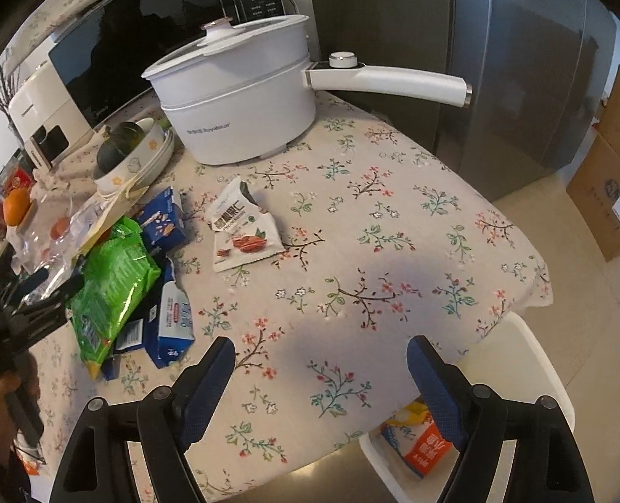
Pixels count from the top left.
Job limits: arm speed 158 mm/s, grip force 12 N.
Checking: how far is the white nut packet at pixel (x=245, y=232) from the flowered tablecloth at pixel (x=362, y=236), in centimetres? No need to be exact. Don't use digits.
twelve centimetres
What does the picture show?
A table with a flowered cloth holds a white pot, a bowl and several snack packets, with a white bin below its edge and black gripper jaws in front.
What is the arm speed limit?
The arm speed limit is 158 mm/s.
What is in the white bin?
An orange, yellow and blue packet is in the white bin.
